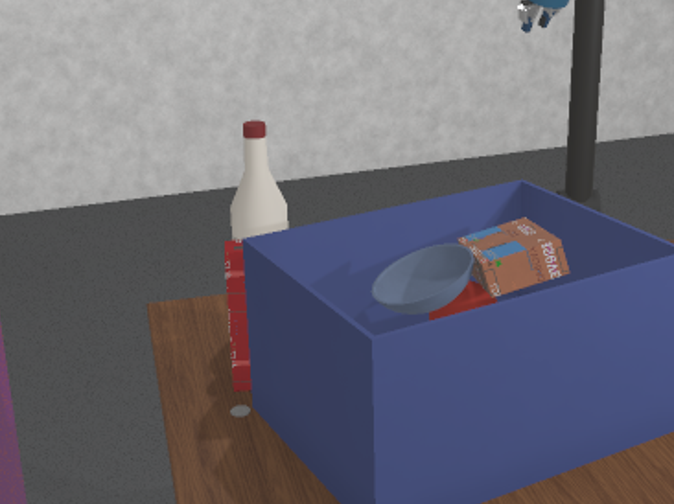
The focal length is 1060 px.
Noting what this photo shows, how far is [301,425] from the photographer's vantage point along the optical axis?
1170 millimetres

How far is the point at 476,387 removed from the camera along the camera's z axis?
41.40 inches

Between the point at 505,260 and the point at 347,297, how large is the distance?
0.24 metres

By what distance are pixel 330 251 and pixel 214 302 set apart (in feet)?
1.20

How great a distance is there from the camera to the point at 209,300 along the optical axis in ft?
5.23

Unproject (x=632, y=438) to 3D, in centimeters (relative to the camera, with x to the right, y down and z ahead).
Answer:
(33.0, 20.8, 119.0)

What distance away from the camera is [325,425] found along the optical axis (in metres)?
1.11

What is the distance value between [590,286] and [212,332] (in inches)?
23.73

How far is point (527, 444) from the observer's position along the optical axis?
1.11 m

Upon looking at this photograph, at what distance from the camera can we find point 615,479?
113.9 centimetres

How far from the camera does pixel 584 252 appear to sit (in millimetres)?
1296

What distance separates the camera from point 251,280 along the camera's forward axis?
1.22 m

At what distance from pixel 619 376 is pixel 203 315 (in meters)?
0.64

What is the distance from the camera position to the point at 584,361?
1.11 meters

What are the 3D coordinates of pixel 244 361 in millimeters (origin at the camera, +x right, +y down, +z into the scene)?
(-115, 135, 1322)

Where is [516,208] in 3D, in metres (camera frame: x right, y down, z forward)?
(0.237, -0.057, 1.391)
